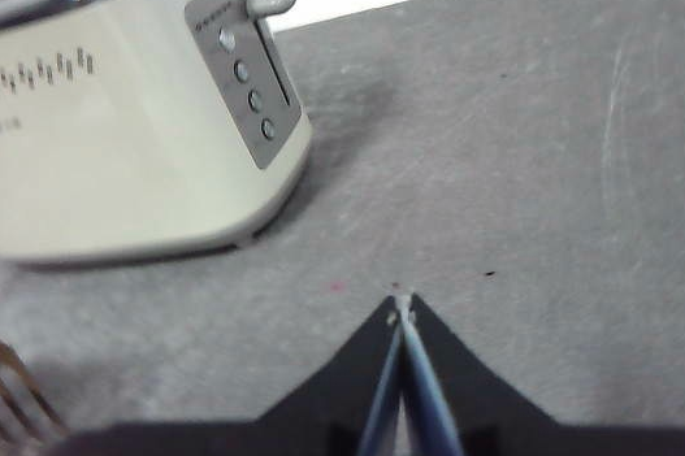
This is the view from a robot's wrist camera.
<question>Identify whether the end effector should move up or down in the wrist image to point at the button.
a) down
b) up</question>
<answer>b</answer>
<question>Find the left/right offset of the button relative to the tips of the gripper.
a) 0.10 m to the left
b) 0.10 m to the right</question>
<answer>a</answer>
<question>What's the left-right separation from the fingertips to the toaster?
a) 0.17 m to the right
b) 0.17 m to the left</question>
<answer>b</answer>
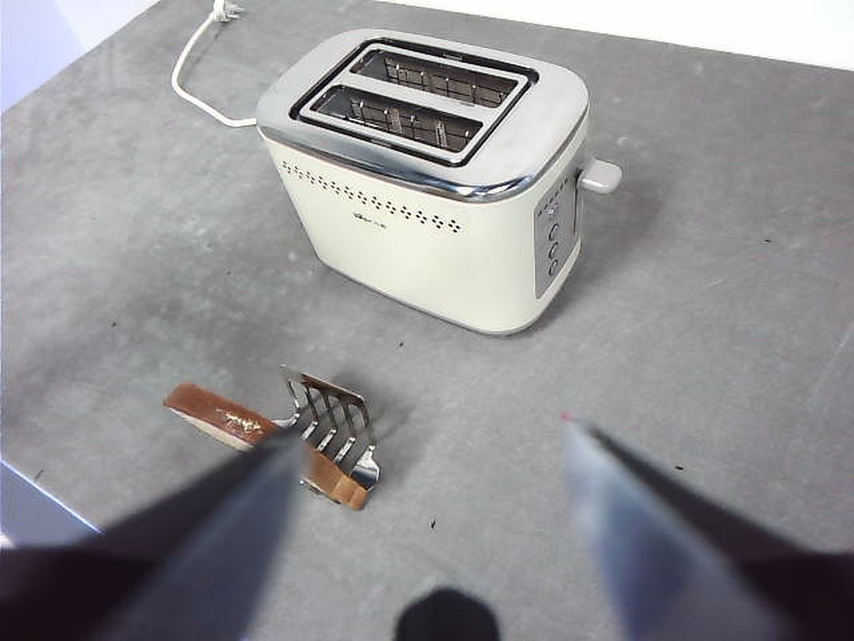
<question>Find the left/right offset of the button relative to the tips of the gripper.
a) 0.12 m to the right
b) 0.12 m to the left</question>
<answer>a</answer>
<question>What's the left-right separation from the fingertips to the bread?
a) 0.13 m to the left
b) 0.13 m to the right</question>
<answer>a</answer>
